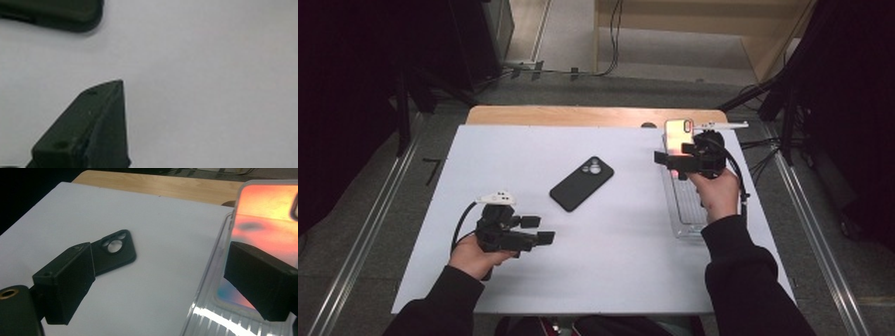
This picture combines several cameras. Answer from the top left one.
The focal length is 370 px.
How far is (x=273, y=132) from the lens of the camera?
0.204 meters

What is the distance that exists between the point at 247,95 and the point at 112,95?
5.21 inches

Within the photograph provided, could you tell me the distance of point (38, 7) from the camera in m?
0.185

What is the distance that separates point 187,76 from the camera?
0.673ft

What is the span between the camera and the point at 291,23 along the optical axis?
0.261 metres

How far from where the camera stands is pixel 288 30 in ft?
0.838

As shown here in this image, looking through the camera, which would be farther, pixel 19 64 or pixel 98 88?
pixel 19 64

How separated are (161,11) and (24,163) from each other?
11.7 cm

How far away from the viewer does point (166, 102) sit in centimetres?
19.2

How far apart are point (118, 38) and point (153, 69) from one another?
24mm

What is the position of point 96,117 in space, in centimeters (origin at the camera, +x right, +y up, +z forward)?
(-1.1, -0.8, 8.6)

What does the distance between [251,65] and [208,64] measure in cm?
3.1

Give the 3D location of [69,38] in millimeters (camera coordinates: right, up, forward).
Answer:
(-38, 22, 193)

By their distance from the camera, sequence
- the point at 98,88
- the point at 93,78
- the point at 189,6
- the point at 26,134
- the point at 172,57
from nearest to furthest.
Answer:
1. the point at 98,88
2. the point at 26,134
3. the point at 93,78
4. the point at 172,57
5. the point at 189,6

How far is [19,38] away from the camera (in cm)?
18.4

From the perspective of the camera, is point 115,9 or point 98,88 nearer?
point 98,88

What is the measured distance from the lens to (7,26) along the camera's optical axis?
7.30 inches

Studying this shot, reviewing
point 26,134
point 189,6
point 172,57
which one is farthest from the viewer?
point 189,6

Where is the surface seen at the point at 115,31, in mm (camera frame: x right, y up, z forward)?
(-17, 28, 204)

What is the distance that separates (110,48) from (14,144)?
0.068 metres

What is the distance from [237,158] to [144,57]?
2.85 inches

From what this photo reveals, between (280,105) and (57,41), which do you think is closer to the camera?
(57,41)

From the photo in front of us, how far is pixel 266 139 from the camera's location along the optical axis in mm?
200
